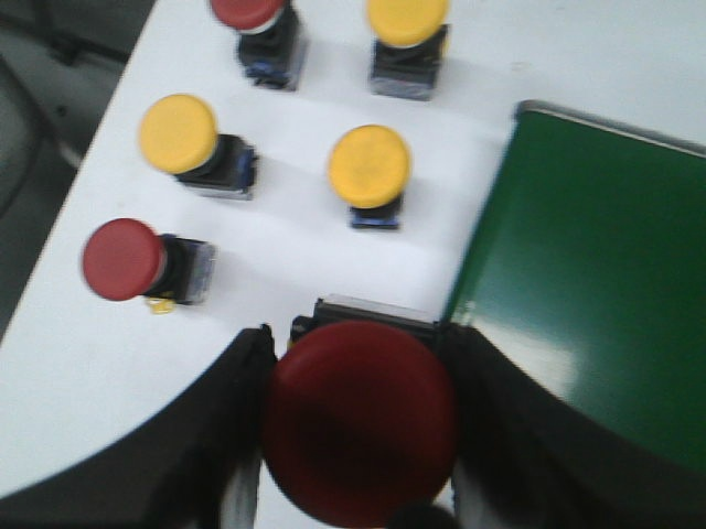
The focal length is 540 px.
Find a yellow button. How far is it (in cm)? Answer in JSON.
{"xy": [178, 129], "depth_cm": 25.3}
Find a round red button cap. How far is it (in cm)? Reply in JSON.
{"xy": [359, 423], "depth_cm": 10.1}
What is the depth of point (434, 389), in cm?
10.2
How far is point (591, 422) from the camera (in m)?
0.080
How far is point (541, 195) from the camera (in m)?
0.234
